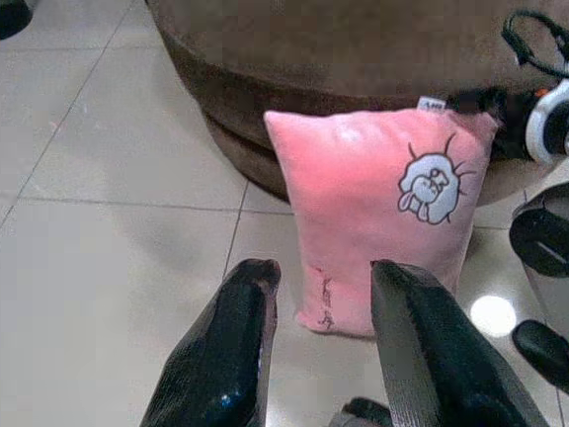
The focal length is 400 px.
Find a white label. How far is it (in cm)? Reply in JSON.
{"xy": [431, 104], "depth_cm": 46.1}
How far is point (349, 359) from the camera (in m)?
0.671
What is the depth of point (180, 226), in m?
0.843
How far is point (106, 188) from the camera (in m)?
0.911
